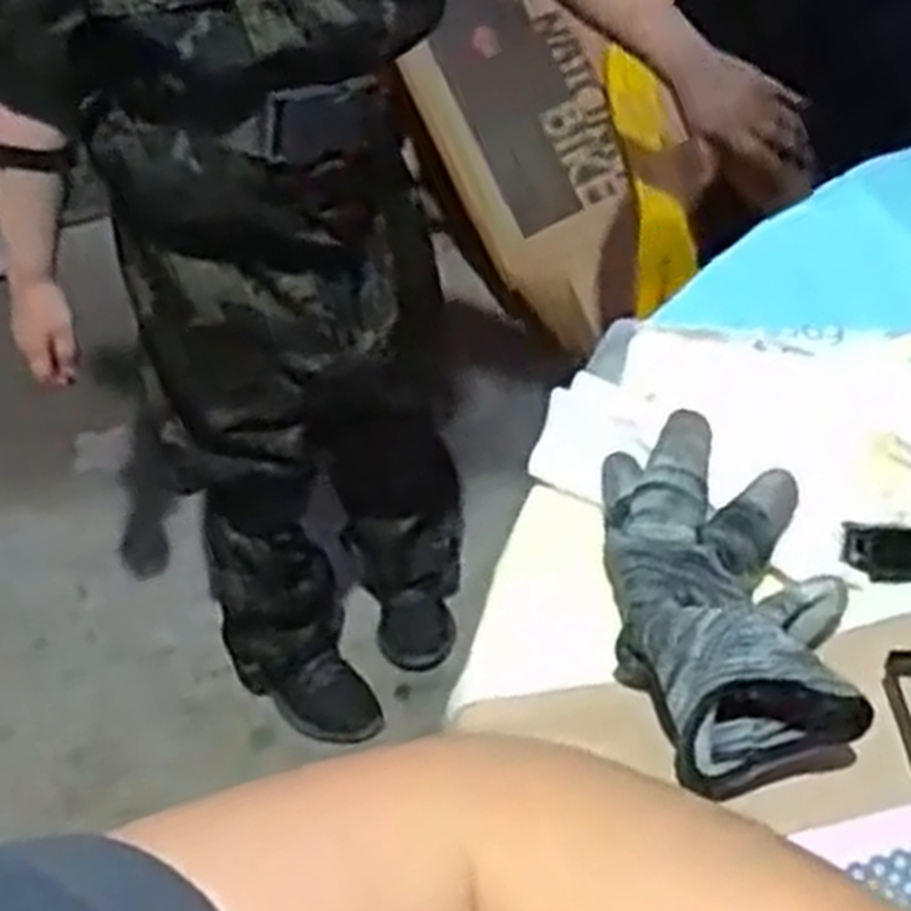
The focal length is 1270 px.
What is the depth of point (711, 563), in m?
0.399
